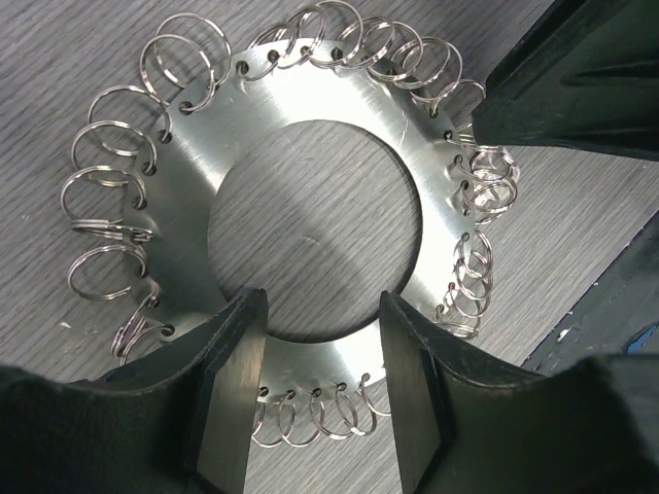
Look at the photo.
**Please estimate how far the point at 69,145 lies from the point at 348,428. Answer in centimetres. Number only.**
15.4

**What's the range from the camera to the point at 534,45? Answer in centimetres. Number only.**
13.6

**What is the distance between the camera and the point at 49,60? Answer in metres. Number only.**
0.115

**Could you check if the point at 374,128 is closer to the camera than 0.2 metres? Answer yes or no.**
Yes.

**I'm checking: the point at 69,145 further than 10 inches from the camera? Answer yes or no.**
No.

